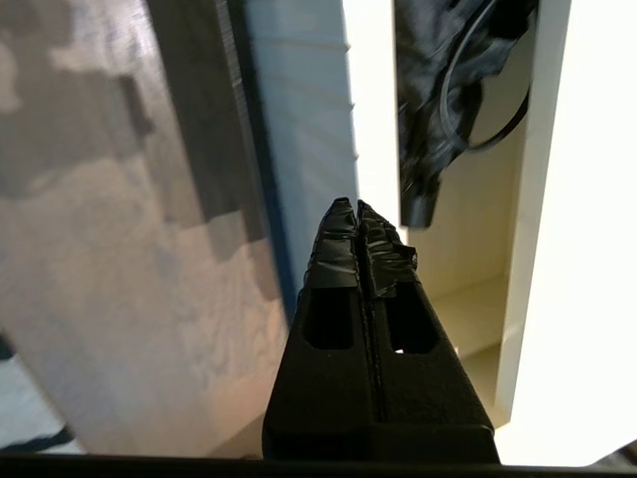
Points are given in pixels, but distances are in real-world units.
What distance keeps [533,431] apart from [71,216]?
0.550 m

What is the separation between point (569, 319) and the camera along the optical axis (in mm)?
295

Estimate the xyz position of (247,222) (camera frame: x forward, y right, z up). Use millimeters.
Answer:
(629, -102, 25)

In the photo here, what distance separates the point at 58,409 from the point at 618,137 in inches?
29.37

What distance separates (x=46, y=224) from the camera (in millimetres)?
526

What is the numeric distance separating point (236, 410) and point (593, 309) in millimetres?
645

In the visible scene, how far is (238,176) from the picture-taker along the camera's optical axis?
595 mm

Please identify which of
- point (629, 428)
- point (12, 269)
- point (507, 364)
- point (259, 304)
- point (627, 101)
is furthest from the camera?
point (259, 304)

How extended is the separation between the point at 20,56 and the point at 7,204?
169mm

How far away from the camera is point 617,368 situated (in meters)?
0.354

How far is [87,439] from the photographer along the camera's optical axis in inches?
26.34

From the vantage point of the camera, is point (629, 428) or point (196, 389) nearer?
point (629, 428)

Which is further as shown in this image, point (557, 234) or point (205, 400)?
point (205, 400)

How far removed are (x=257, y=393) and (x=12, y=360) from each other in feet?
1.266

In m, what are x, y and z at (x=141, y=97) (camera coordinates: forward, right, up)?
(0.509, -0.211, 0.168)

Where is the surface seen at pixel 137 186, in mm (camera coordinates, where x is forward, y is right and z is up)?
(549, -232, 67)

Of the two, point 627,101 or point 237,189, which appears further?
point 237,189

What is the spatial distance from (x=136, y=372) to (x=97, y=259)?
202mm

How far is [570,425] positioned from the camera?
0.368 m

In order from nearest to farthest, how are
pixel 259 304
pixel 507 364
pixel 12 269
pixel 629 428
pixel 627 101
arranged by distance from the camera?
pixel 627 101 < pixel 507 364 < pixel 629 428 < pixel 12 269 < pixel 259 304

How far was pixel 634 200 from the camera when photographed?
0.867ft

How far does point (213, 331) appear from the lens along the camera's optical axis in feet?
2.256

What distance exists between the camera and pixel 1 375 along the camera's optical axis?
574 mm
